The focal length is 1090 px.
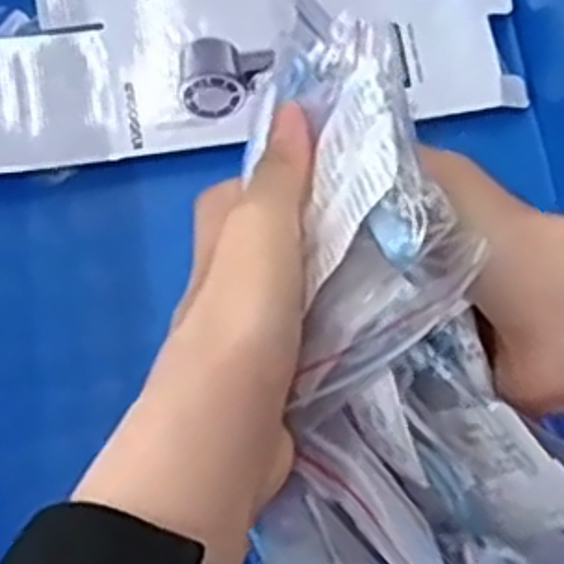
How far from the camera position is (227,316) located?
0.950ft

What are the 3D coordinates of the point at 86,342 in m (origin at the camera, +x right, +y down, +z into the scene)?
(-0.095, 0.029, 0.525)

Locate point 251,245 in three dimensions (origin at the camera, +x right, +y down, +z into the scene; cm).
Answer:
(-0.9, -1.0, 30.0)

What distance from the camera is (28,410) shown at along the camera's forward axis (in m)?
0.505

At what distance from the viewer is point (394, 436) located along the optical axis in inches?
12.60

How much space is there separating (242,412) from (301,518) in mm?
58

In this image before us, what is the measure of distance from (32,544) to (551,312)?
0.152m

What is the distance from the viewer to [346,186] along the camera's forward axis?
1.002 feet

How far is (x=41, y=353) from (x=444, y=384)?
25.5cm

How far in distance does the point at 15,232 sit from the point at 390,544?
0.893ft

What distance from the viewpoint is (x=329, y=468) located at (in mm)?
320

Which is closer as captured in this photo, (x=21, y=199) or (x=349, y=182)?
(x=349, y=182)

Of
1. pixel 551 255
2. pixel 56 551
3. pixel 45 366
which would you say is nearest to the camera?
pixel 56 551

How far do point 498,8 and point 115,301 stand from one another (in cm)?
24.8

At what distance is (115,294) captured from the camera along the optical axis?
1.755 ft

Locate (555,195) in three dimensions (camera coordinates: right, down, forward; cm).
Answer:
(13.4, -4.2, 54.3)

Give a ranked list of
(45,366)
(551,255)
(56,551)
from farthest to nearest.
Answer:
(45,366)
(551,255)
(56,551)

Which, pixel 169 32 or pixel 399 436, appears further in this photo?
pixel 169 32

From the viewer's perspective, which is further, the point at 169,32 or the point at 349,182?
the point at 169,32

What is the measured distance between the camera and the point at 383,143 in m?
0.295

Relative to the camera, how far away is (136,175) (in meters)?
0.542

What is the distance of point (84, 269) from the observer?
1.742ft
